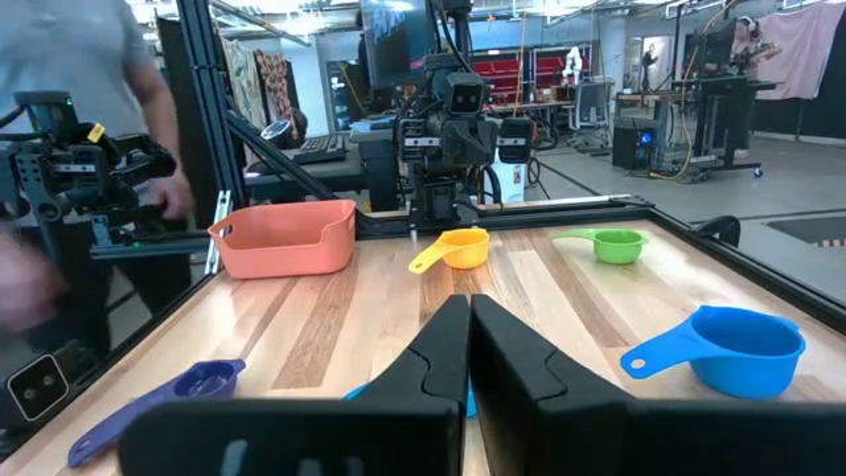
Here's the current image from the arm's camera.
For the quickest grab of the basket at column 295, row 253, should the gripper parked at the right or left edge of the picture be used? -> Left.
Placing a thin print of this photo face down on a lightbox and looking down through the paper, which side would the blue measuring cup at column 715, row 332 appear on: left or right? -> Left.
